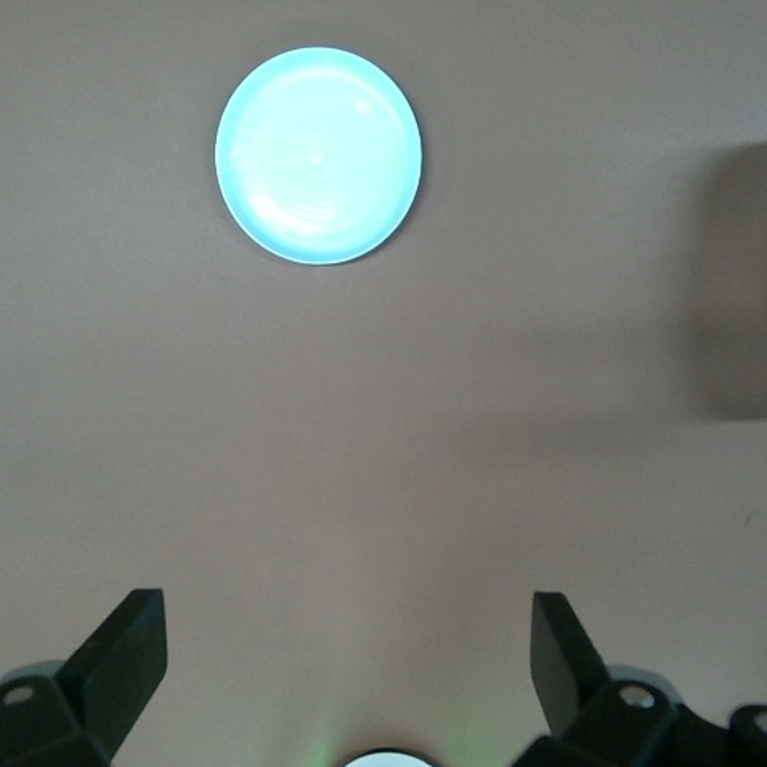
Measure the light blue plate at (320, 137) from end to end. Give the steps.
True size ≈ 18.4 cm
Edges: (318, 48), (318, 263)
Size in the image = 263 − 48 = 215 px
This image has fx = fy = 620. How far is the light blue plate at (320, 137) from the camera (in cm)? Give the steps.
Distance = focal length × true size ÷ size in the image = 620 × 18.4 ÷ 215 = 53.1 cm
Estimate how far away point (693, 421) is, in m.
0.604
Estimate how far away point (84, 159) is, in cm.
57.8
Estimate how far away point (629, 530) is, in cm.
63.0
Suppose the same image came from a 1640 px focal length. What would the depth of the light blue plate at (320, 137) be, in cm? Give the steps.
Distance = focal length × true size ÷ size in the image = 1640 × 18.4 ÷ 215 = 140.4 cm
